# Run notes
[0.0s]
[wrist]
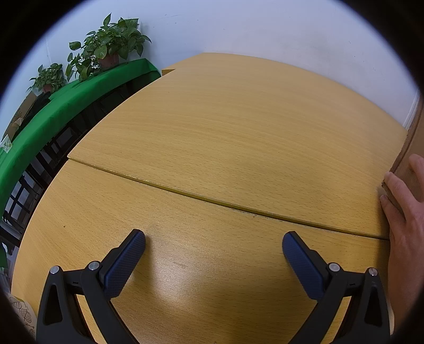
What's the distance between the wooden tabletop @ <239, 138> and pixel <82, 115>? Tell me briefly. Close to 80.5 cm.
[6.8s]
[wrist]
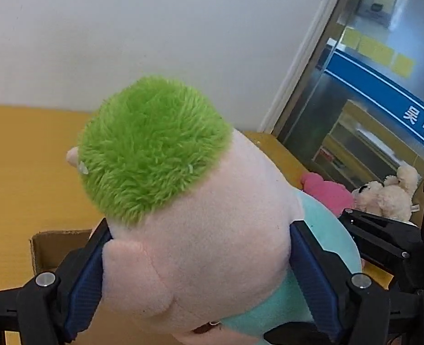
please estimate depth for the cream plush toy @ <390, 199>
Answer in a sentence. Its depth is about 63.3 cm.
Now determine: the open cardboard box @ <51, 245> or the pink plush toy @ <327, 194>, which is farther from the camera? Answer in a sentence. The farther one is the pink plush toy.
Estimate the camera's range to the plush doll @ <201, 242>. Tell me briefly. Estimated at 9.5 cm.
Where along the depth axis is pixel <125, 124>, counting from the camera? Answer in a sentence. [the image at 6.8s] It's 9.8 cm away.
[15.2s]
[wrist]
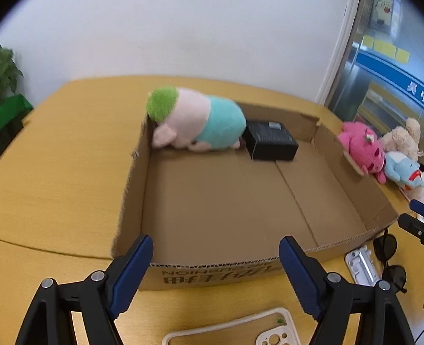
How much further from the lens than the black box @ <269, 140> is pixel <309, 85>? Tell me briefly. Estimated 51.9 cm.
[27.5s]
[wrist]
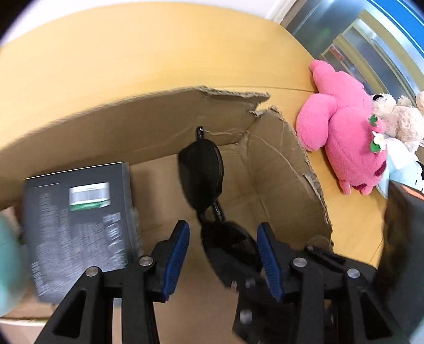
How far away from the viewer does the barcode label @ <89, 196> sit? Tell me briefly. Depth: 11.0 cm.
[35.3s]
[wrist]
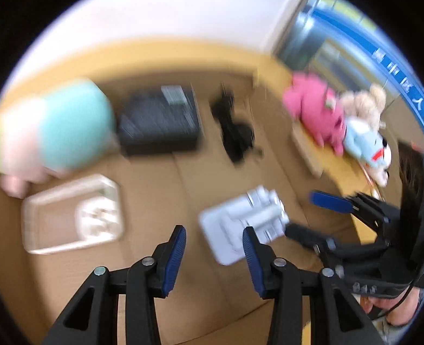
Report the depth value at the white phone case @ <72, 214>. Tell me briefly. Roughly 14.2 cm from the viewpoint.
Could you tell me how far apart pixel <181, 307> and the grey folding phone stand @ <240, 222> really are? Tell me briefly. 11.8 cm
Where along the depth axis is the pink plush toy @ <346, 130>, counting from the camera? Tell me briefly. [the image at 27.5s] Roughly 21.6 cm.
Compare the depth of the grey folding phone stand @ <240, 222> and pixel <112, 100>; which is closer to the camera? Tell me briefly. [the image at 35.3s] Closer: the grey folding phone stand @ <240, 222>
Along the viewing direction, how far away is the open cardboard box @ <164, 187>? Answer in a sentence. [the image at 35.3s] The open cardboard box @ <164, 187> sits about 19.5 cm away.
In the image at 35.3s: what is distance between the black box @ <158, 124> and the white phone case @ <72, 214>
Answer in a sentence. I get 15.2 cm.
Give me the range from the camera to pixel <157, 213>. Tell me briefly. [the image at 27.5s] Roughly 16.5 cm.
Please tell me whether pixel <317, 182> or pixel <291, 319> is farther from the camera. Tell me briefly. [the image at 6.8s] Pixel <317, 182>.
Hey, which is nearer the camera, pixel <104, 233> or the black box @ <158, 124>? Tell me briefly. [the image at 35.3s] pixel <104, 233>
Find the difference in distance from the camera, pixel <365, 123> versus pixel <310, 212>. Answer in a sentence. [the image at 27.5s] My estimate is 4.9 cm.
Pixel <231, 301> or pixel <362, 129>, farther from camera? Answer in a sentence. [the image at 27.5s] Pixel <362, 129> sits farther back.
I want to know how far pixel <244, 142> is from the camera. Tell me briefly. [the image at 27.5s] About 20.3 cm from the camera.
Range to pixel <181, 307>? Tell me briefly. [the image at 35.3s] Estimated at 13.3 cm.
